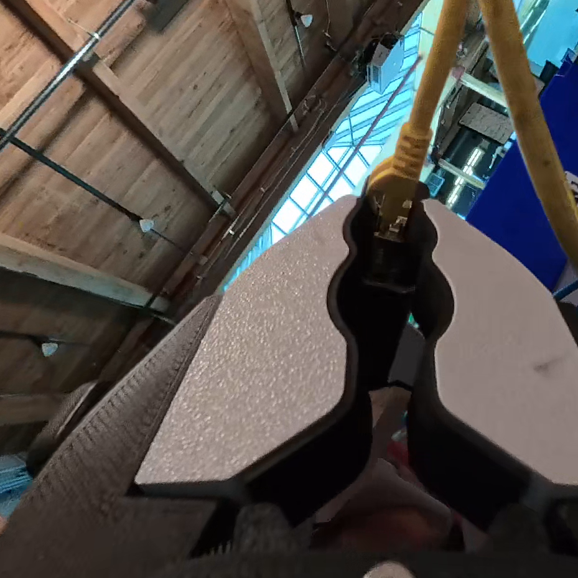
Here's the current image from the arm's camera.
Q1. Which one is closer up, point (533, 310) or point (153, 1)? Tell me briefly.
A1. Point (533, 310) is closer to the camera.

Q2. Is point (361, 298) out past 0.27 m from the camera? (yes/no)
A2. No

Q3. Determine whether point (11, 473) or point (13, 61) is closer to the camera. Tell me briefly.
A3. Should be point (13, 61).

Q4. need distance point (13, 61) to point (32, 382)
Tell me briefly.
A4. About 3.04 m apart.

